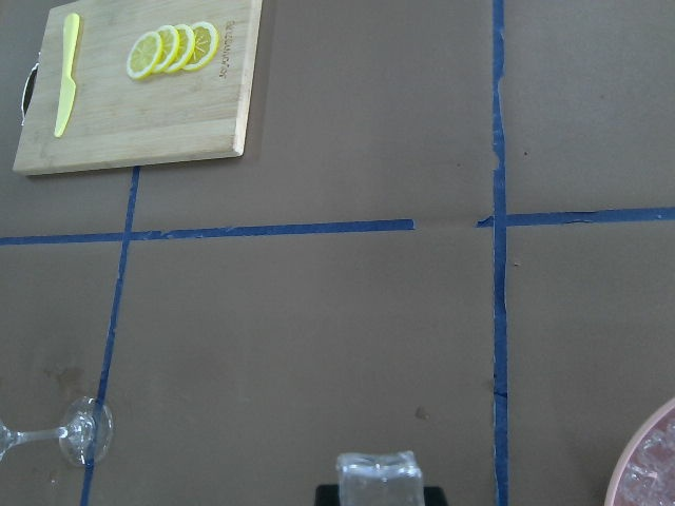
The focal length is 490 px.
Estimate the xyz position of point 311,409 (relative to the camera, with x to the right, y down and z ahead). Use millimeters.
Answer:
(-24, 138, 426)

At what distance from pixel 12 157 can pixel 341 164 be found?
0.478 meters

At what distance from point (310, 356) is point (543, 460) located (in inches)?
7.93

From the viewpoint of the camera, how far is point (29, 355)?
55.9 cm

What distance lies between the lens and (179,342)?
491 millimetres

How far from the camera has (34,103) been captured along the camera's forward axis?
0.634 m

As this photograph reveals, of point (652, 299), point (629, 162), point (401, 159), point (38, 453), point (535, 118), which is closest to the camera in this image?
point (652, 299)

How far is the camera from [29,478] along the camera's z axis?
0.519 metres

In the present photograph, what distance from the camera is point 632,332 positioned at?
0.354m

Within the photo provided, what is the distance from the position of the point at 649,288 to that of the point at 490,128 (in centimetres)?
17.9

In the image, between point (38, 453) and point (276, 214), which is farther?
point (38, 453)

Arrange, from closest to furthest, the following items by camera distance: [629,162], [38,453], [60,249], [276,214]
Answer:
[629,162], [276,214], [38,453], [60,249]

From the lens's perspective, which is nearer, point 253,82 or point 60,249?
point 253,82

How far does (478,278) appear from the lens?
0.401 metres

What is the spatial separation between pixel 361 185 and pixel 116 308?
299 millimetres

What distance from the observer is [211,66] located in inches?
21.12

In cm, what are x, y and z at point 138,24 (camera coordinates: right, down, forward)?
(-24.5, -27.8, 59.5)

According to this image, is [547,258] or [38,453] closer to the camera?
[547,258]

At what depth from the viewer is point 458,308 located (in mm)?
402

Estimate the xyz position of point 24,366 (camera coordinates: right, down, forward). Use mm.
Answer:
(-360, 132, 557)

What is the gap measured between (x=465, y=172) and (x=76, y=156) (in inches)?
17.87

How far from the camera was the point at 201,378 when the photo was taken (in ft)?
1.547

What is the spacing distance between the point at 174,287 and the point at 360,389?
0.226 meters
